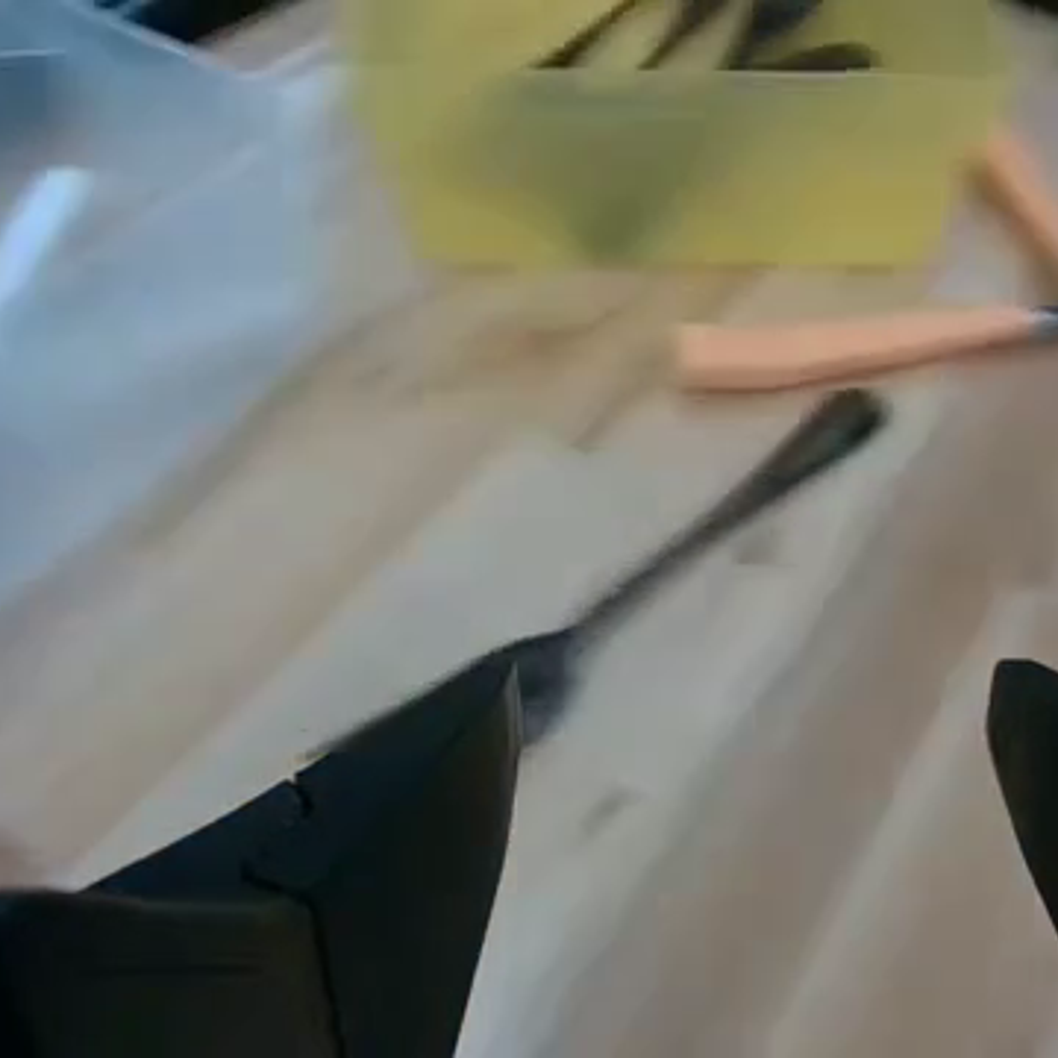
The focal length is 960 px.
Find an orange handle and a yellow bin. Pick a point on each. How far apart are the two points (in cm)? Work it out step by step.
Orange handle: pixel (733, 357), depth ≈ 26.3 cm
Yellow bin: pixel (562, 166), depth ≈ 26.6 cm
Difference in the image plane ≈ 7.2 cm
Depth difference = 26.6 − 26.3 = 0.3 cm
Straight-line distance = √(difference in the image plane² + depth difference²) = √(7.2² + 0.3²) = 7.2 cm
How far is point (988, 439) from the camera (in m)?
0.26
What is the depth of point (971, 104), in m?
0.26
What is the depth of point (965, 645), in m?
0.22
